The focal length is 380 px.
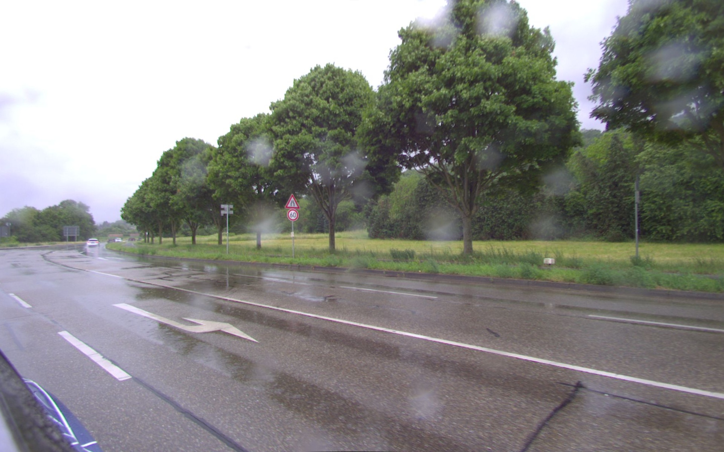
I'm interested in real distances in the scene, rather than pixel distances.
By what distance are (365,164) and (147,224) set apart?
64.3 metres

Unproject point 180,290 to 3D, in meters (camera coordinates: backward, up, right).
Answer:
(-10.14, -1.74, -4.74)

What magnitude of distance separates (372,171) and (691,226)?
29864mm

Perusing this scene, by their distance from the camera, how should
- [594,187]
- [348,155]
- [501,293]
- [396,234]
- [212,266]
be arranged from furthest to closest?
[396,234]
[594,187]
[212,266]
[348,155]
[501,293]

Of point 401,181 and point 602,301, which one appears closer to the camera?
point 602,301

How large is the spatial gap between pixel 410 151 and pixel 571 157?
310 inches

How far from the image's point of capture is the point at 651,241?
1375 inches

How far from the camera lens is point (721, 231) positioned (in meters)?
30.7

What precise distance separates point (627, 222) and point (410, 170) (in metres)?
30.8

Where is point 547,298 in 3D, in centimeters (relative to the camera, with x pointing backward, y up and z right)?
(-1020, -193, 518)

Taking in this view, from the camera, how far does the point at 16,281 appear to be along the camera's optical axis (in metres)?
13.0

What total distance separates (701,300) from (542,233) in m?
37.5

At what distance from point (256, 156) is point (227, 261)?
6.83m

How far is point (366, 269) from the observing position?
47.8 feet

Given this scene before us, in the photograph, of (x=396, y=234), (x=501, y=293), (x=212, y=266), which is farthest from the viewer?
(x=396, y=234)

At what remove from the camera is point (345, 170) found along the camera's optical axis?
21.3m

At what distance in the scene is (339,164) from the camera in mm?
20095

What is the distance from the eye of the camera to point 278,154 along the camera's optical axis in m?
23.0

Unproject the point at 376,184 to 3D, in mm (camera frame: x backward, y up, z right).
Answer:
(-22970, 2407, 1196)

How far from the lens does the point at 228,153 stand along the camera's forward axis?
101 ft

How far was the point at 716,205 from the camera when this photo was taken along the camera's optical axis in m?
30.7

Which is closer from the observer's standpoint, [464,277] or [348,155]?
[464,277]
